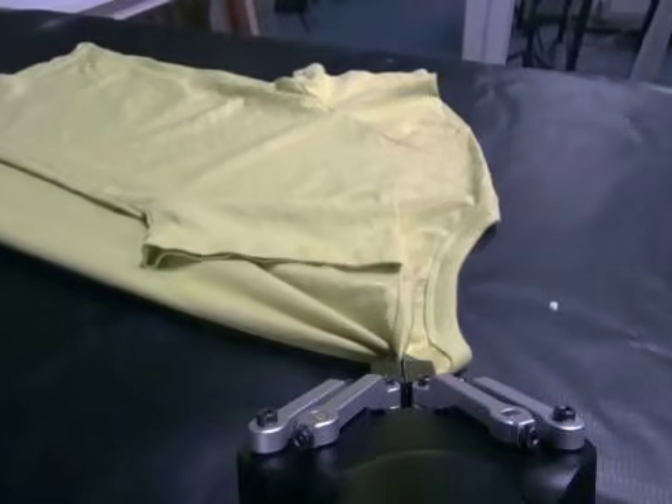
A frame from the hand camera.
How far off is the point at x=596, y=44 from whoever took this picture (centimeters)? 275.9 cm
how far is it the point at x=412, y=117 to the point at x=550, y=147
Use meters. 0.132 m
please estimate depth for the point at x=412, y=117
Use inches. 16.5 in
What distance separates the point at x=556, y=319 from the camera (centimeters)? 26.0 cm
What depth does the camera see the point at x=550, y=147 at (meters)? 0.401 m
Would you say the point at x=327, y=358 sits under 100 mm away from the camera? no
